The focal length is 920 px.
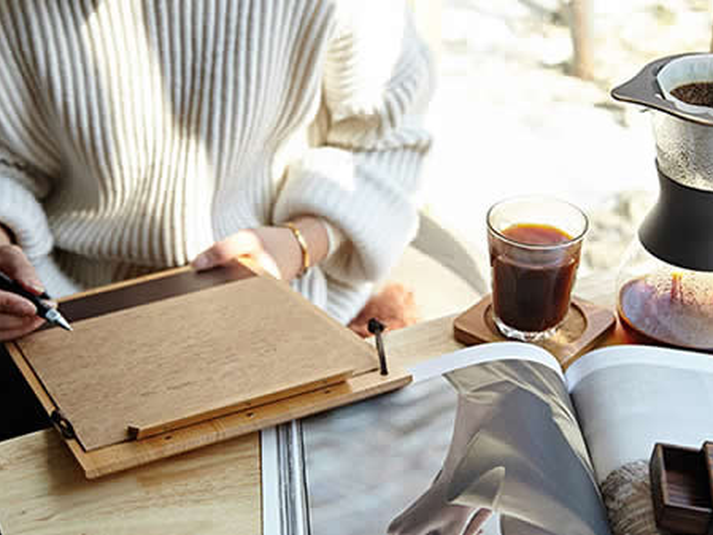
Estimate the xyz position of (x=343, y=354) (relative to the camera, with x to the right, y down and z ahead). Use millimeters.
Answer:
(-9, 65, 685)

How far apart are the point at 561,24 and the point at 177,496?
1039mm

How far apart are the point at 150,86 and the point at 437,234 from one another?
19.8 inches

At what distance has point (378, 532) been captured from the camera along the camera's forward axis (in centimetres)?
54

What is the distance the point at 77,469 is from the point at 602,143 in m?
1.01

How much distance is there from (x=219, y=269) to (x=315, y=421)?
0.87ft

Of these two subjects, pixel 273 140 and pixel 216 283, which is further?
pixel 273 140

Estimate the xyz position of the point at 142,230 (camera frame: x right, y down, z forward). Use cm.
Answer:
(-25, -4, 107)

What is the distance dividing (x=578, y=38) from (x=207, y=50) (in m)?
0.63

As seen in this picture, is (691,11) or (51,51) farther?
(691,11)

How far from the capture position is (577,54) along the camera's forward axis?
138cm

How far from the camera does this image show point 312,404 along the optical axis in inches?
25.3

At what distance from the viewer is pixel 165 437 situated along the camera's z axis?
62 cm

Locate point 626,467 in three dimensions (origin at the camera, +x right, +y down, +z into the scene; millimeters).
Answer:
(172, 128, 589)

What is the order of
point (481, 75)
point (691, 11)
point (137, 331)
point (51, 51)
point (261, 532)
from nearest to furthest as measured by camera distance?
point (261, 532), point (137, 331), point (51, 51), point (691, 11), point (481, 75)

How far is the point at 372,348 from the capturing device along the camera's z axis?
69cm

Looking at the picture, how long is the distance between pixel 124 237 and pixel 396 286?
0.35 m

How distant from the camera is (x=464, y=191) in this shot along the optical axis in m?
1.69

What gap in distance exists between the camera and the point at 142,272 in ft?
3.68

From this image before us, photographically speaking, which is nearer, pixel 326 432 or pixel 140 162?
pixel 326 432

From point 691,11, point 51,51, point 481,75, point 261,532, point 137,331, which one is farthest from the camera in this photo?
point 481,75

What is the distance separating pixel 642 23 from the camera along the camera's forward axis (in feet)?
4.16

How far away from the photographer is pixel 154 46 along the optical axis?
0.99 m
